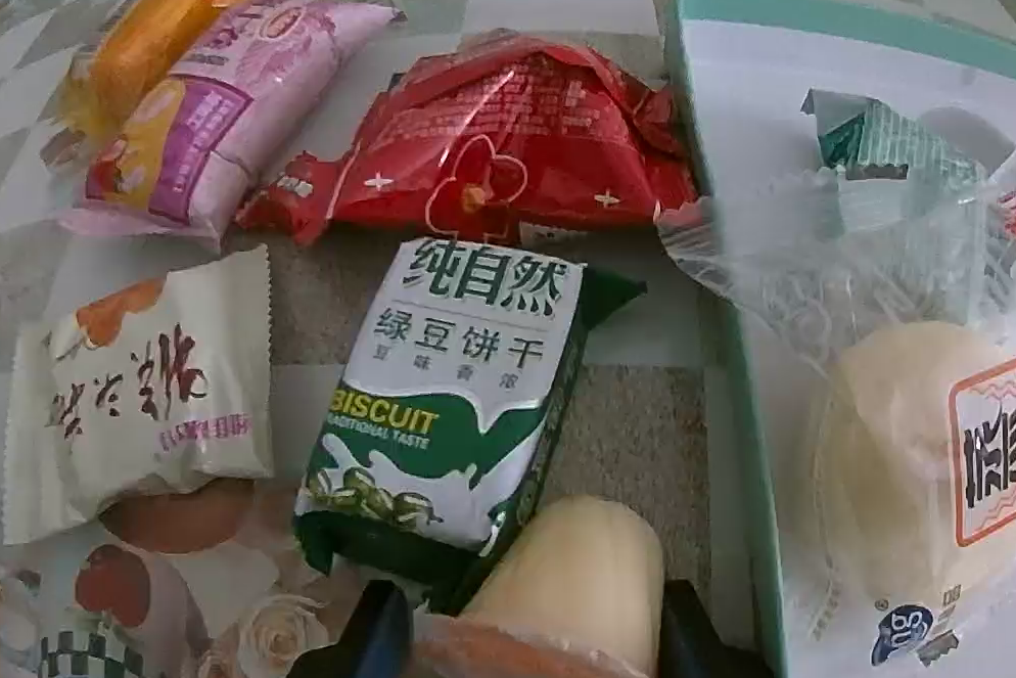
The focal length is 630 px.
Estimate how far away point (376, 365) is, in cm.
11.7
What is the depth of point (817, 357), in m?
0.089
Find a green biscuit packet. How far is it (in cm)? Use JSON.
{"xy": [431, 453], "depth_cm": 11.1}
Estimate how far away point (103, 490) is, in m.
0.121
